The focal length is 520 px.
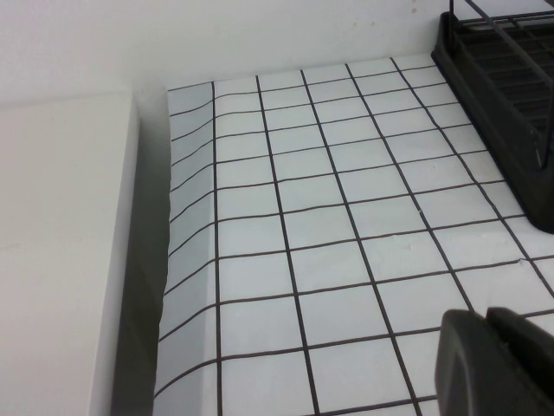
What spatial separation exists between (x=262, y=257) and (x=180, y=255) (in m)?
0.070

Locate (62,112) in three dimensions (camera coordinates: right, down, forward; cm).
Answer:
(-23.4, -10.9, 57.4)

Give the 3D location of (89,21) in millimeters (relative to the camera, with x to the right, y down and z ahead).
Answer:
(-187, -190, 526)

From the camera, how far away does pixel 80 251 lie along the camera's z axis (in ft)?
1.326

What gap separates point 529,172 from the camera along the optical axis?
15.86 inches

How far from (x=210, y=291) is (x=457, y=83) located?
0.328 metres

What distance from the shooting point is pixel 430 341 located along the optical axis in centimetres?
33.7

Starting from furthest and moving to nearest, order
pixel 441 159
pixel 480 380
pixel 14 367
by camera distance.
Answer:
pixel 441 159
pixel 14 367
pixel 480 380

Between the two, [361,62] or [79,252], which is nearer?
[79,252]

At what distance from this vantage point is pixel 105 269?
38.9cm

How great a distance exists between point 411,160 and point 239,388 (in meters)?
0.252

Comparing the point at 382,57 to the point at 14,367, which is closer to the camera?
the point at 14,367

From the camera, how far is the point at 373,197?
1.433ft

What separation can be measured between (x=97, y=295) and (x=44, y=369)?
0.061 meters

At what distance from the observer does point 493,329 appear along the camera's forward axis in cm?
10.1

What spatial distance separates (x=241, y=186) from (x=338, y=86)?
7.45 inches

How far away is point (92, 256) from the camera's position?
1.310ft

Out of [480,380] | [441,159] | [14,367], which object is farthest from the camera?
[441,159]

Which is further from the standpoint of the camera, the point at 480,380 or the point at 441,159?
the point at 441,159

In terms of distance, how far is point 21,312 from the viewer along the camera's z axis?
36.3 cm

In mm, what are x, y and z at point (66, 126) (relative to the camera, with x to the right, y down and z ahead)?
(-220, -89, 548)

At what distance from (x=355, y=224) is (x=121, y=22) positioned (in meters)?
0.317

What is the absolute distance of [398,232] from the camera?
0.406 metres
